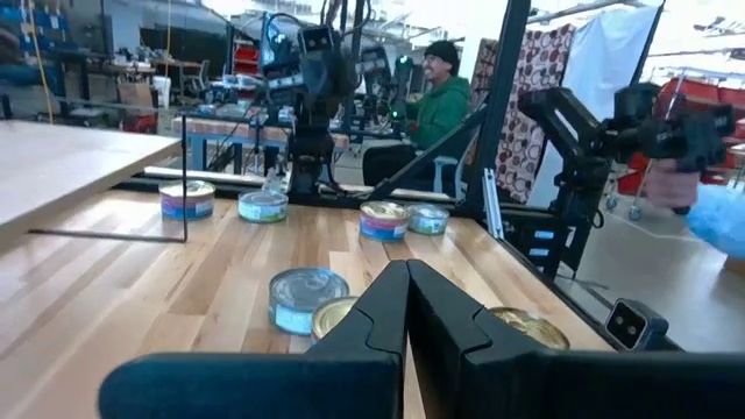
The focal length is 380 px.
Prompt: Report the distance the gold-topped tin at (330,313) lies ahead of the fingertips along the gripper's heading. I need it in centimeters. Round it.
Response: 20

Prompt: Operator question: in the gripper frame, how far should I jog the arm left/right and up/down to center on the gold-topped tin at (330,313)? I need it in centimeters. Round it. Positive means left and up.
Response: [+5, -15]

